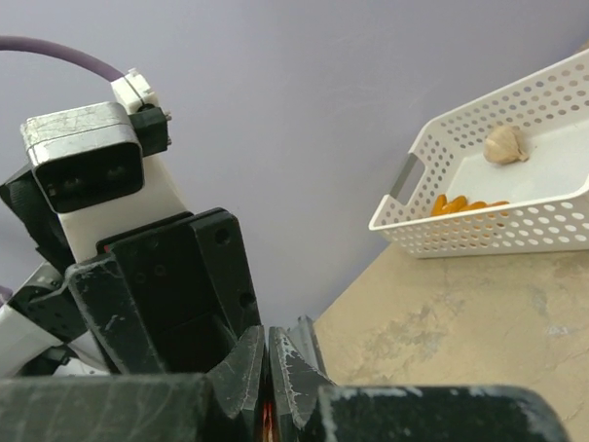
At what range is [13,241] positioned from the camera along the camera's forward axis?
655mm

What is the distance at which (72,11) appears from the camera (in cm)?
56.0

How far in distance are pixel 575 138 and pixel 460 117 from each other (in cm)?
14.9

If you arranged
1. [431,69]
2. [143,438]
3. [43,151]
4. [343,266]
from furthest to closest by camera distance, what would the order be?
[343,266], [431,69], [43,151], [143,438]

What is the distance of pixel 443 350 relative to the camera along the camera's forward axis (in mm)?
462

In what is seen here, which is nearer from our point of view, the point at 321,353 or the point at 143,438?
the point at 143,438

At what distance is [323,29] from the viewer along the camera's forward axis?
1.991ft

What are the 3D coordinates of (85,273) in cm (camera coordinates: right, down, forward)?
(-8.9, 2.2, 17.3)

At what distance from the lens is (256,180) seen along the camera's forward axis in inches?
26.32

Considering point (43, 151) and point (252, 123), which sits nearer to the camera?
point (43, 151)

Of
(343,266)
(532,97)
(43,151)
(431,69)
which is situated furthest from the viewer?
(343,266)

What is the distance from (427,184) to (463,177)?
5.3 cm

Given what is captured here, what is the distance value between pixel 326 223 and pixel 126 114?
0.546m

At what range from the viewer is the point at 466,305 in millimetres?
477

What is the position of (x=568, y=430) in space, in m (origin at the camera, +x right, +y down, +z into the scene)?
(0.203, 0.156, 0.318)

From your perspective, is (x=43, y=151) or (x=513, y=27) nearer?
(x=43, y=151)

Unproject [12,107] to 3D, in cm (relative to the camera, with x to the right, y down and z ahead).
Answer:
(-40.8, -16.4, 58.8)

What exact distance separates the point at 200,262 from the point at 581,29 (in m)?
0.709

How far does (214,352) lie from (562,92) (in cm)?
50.8

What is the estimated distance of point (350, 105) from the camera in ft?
2.119

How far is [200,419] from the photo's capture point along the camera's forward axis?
0.104 ft

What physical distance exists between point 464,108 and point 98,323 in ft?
1.846

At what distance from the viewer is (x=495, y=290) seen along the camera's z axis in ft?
1.506
